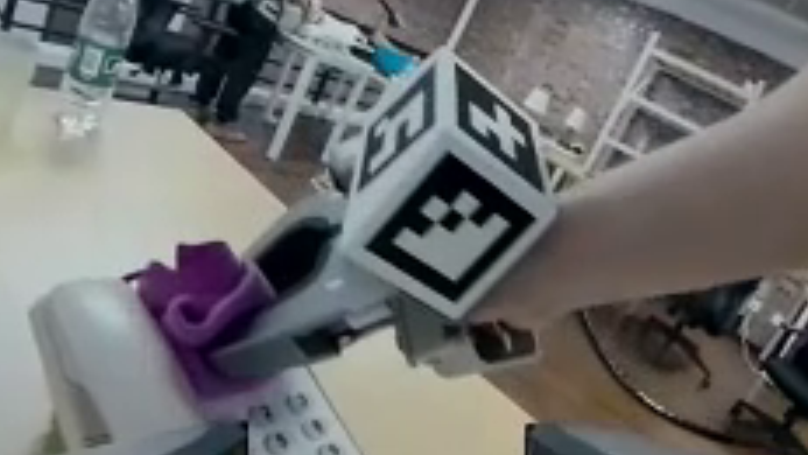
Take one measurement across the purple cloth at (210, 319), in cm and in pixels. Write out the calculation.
Physical span ≈ 5.6 cm
Opposite edges: (170, 344), (266, 287)
Apparent span = √((266 − 170)² + (344 − 287)²) = 112 px
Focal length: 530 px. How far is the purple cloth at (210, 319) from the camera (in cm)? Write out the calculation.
Depth = focal length × physical span / apparent span = 530 × 5.6 / 112 = 26.5 cm
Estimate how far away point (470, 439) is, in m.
0.424
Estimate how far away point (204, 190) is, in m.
0.650
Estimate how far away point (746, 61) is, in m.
4.229
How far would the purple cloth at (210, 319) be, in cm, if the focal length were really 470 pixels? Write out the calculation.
Depth = focal length × physical span / apparent span = 470 × 5.6 / 112 = 23.5 cm
